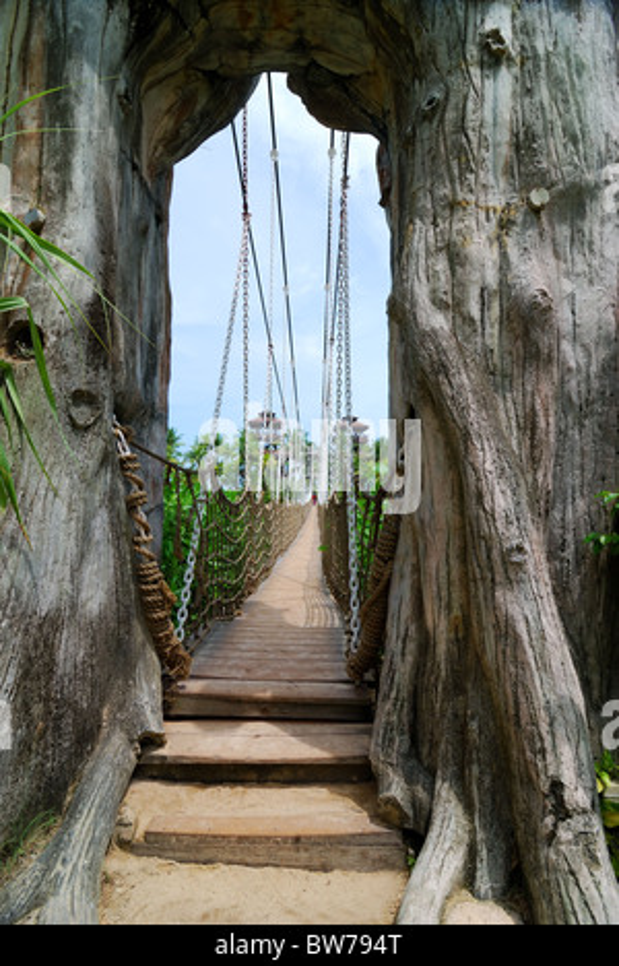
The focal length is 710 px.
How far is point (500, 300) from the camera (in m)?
3.325
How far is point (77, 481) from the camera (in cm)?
334.4
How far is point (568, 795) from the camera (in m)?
2.672
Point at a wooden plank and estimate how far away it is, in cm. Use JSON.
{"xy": [275, 841], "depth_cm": 314.7}
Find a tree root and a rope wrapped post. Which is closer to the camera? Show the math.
Tree root: at (438, 861), depth ~ 283.9 cm
Rope wrapped post: at (151, 568), depth ~ 372.0 cm
Depths: 283.9 < 372.0
Closer: tree root
